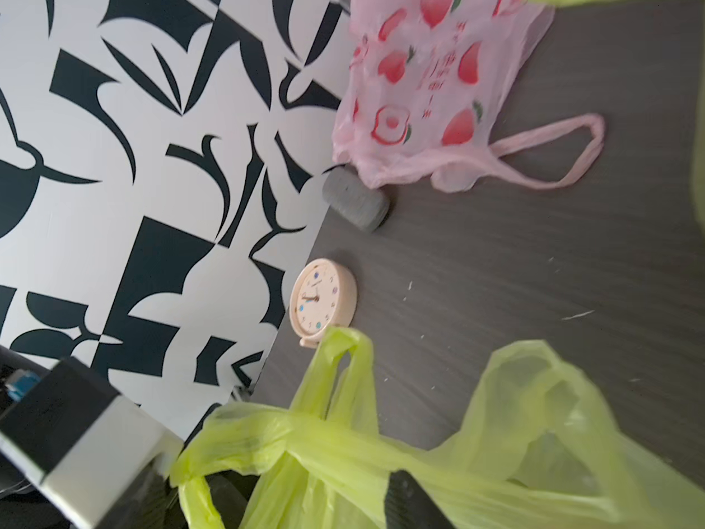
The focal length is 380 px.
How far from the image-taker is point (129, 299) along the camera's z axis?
581mm

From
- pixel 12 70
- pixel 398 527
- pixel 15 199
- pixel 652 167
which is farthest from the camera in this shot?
pixel 15 199

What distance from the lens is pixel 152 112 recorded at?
53.6 centimetres

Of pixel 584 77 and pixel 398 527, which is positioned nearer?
pixel 398 527

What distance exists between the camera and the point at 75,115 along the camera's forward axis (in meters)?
0.475

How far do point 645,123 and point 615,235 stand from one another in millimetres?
95

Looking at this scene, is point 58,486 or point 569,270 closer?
point 58,486

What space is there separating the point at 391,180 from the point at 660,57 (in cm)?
27.2

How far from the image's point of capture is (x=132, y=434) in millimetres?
100

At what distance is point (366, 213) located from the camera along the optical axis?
569mm

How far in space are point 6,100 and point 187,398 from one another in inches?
21.30

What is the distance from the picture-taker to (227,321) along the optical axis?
0.705 m

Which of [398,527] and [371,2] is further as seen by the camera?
[371,2]

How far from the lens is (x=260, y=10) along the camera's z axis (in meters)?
0.596

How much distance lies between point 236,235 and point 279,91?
0.248 metres

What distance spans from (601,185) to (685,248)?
0.265ft

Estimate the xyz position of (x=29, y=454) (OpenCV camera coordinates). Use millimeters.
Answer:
(-91, 50, 90)

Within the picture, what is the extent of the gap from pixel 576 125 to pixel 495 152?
7.5 centimetres

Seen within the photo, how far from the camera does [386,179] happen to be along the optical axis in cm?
54.4

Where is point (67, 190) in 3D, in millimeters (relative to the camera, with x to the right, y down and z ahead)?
(-420, -102, 489)

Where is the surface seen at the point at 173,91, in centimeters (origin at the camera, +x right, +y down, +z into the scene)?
(-27.9, -25.1, 54.7)

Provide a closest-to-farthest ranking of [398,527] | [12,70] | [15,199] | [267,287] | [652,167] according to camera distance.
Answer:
[398,527], [652,167], [12,70], [15,199], [267,287]

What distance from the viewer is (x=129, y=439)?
3.89 inches
